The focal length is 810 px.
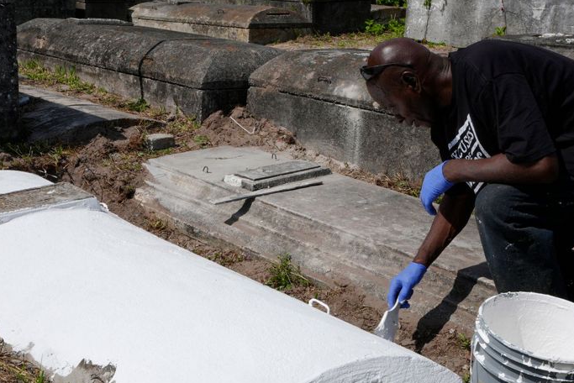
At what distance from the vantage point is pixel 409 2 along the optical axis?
29.9 ft

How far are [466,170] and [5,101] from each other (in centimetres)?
343

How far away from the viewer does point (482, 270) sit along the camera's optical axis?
10.7 ft

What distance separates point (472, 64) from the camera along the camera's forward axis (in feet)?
8.33

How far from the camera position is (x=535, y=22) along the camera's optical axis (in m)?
7.78

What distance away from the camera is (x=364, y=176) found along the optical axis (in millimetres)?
4739

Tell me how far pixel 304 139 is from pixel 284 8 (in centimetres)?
505

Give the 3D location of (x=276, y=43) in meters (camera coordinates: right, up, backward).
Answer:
(-0.12, 1.71, -9.37)

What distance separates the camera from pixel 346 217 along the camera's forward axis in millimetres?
3814

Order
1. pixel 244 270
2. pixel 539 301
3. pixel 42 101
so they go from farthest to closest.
pixel 42 101 > pixel 244 270 > pixel 539 301

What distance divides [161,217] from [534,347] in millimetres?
2554

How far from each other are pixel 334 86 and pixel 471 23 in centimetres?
408

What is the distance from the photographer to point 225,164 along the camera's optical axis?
458cm

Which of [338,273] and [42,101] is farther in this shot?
[42,101]

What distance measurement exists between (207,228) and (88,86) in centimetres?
289

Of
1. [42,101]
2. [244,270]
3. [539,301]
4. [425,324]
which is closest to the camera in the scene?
[539,301]

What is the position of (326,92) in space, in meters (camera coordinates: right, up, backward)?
(0.24, 0.60, -4.93)

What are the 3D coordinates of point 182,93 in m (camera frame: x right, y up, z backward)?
(-0.73, 0.69, -5.72)

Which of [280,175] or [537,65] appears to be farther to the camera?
[280,175]

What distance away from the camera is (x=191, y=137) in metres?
5.43

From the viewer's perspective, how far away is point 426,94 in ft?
8.70

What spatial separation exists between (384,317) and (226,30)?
658 centimetres

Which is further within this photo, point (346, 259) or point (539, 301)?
point (346, 259)
